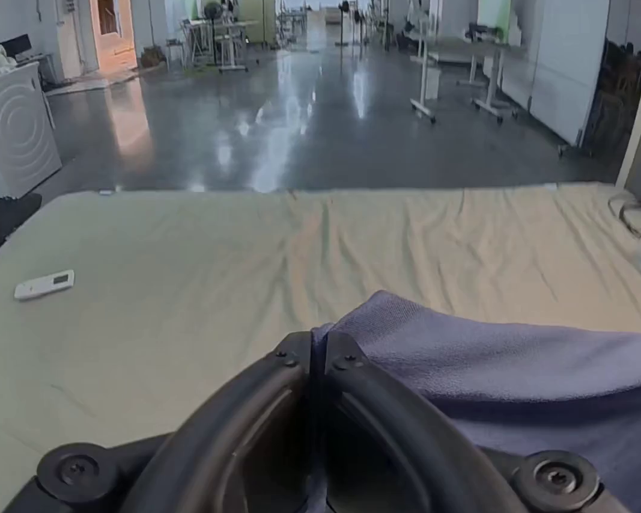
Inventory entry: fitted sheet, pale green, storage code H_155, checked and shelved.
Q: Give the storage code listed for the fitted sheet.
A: H_155
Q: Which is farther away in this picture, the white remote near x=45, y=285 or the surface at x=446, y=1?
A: surface at x=446, y=1
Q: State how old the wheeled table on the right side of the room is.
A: I can't tell the table's age from the photo.
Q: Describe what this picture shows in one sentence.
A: A black two-fingered gripper holds a purplish cloth over a pale, wrinkled covered surface with a small white device on it, in a large room with a shiny grey floor and wheeled tables.
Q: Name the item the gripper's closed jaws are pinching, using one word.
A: Cloth
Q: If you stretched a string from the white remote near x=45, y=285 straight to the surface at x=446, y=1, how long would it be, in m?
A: 6.11
